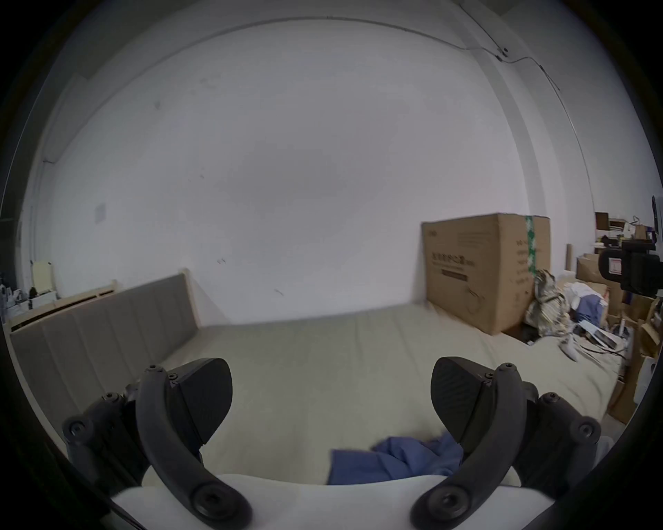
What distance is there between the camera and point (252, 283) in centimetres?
109.9

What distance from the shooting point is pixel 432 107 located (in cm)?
102.7

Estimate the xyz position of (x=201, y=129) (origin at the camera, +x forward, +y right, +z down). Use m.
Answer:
(0.933, -0.896, -0.939)

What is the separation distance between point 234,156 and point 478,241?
1.39m

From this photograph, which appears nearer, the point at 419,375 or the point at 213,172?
the point at 419,375

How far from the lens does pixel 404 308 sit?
109.2 cm

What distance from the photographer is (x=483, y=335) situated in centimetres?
63.0

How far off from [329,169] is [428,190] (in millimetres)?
642

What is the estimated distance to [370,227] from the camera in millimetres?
1115

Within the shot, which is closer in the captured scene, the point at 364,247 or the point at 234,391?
the point at 234,391

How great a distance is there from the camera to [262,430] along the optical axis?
1.157ft

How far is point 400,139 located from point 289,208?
842 millimetres

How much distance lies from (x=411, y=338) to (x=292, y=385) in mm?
512

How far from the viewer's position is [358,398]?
0.46m

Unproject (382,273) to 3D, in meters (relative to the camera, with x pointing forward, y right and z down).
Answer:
(1.155, 0.302, 0.045)

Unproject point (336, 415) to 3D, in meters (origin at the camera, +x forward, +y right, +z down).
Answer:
(0.407, 0.012, 0.385)

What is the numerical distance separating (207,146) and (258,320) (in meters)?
1.20

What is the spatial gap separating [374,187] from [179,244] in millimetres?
1295

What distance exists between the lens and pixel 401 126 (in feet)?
3.42

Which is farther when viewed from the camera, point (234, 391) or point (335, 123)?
point (335, 123)

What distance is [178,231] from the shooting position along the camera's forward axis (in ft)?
3.33
